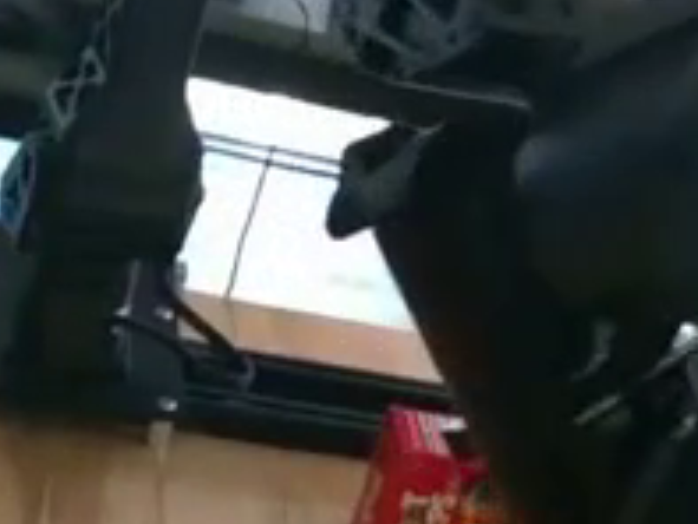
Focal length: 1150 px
Tell me how far into the scene the spot at pixel (154, 175) sits, measured from the camera. (in centimetres) Digits only.
55.0
What is the distance between the camera and the spot at pixel (30, 164) in centimetres? Digits only.
56.3
Determine the distance from the spot at pixel (79, 408) to the spot at pixel (310, 355). (in centimetres) Digits only.
18.6
